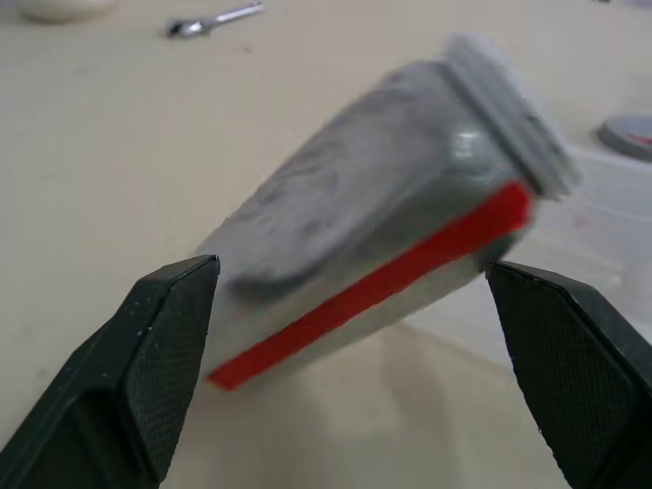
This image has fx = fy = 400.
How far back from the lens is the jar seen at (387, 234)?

About 86 millimeters

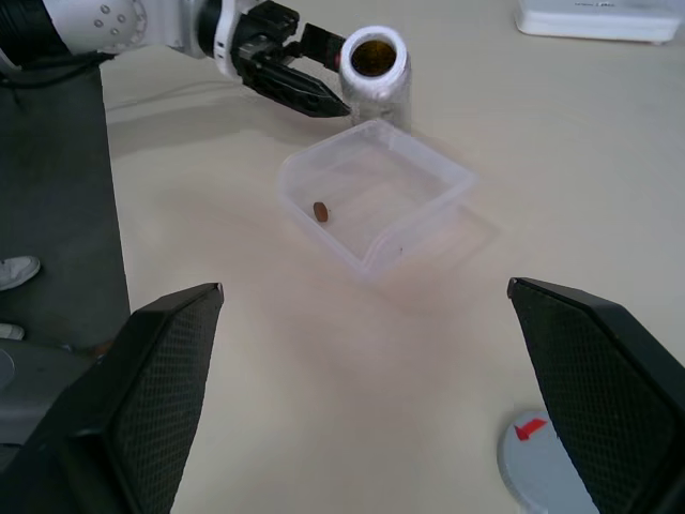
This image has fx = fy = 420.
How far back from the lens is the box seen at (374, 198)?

About 349 millimeters

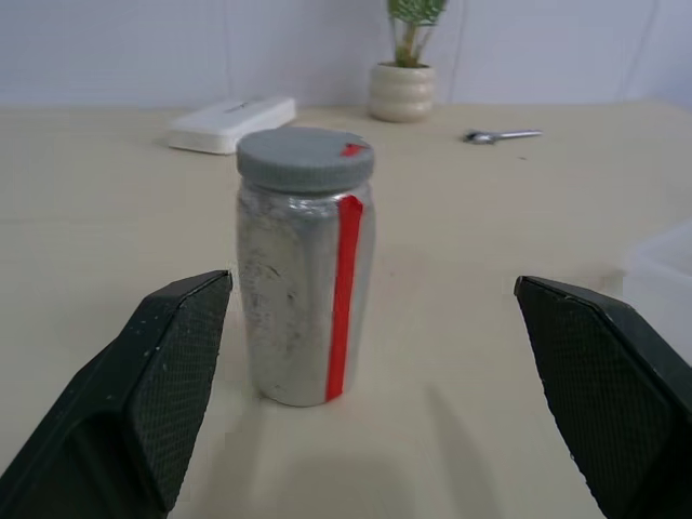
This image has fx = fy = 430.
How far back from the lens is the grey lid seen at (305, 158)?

About 139 millimeters

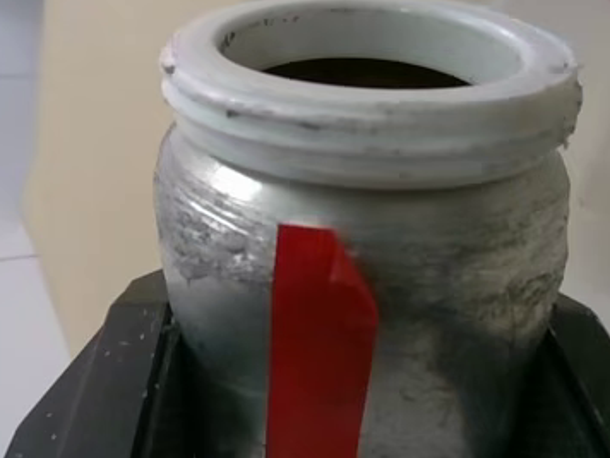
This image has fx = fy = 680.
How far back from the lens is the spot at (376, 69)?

About 79 millimeters

